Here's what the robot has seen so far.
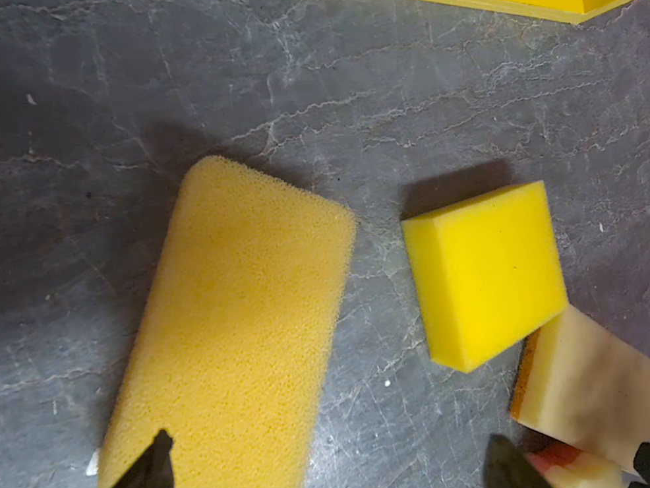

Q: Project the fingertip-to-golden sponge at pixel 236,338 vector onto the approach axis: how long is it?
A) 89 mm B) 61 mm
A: B) 61 mm
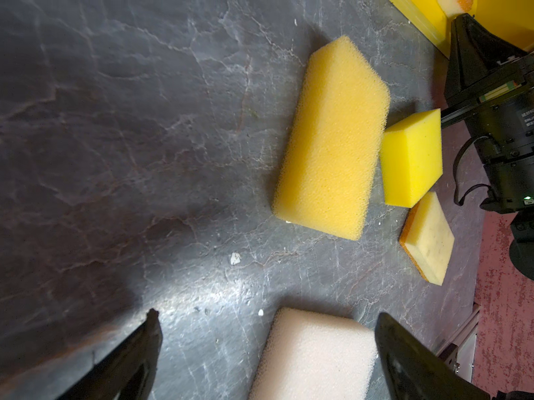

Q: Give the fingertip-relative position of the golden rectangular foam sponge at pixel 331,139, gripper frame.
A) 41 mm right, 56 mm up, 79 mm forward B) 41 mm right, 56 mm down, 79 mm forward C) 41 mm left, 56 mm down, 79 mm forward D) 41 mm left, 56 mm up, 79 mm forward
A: A) 41 mm right, 56 mm up, 79 mm forward
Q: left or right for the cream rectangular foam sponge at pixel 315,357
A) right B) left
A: A) right
